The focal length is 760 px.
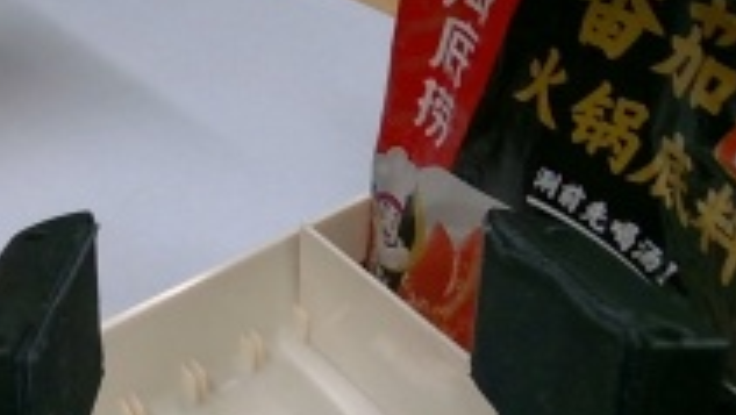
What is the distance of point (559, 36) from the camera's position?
0.197 meters

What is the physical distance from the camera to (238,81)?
1.447 feet

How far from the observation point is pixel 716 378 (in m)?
0.075

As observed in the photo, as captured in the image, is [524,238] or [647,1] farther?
[647,1]

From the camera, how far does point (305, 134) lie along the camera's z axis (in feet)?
1.330

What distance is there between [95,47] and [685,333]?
44.7cm

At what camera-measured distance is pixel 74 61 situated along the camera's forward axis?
444 mm

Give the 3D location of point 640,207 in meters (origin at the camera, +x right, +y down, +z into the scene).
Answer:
(0.060, 0.000, 0.186)

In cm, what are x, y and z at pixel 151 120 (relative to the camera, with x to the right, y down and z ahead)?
(-11.9, -4.8, 40.2)

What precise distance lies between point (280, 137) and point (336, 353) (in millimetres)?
158

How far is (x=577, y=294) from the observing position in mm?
83

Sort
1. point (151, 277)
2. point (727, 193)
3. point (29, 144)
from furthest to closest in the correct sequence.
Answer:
point (29, 144), point (151, 277), point (727, 193)

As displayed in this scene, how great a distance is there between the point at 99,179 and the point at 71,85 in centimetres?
9.4

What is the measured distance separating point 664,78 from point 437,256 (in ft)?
0.294

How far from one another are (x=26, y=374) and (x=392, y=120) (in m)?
0.202

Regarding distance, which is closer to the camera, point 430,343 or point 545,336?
point 545,336

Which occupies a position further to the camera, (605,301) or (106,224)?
(106,224)

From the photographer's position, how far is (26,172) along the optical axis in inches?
14.12

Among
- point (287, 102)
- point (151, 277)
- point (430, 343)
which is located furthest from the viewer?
point (287, 102)

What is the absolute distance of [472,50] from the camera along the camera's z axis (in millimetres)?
223

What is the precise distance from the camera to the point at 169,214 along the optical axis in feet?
1.135

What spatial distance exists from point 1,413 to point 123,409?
18.8 centimetres

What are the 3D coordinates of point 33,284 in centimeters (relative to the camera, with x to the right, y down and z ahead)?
(-3.7, 0.8, 7.8)
